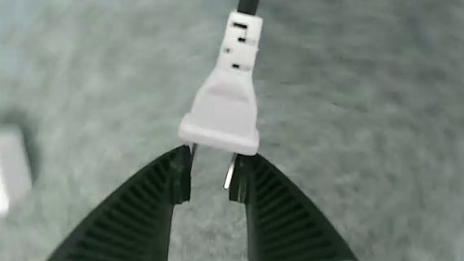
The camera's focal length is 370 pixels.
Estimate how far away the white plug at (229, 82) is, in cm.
11.9
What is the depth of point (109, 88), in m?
0.161
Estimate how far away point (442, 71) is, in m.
0.149
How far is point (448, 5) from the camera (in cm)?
14.1
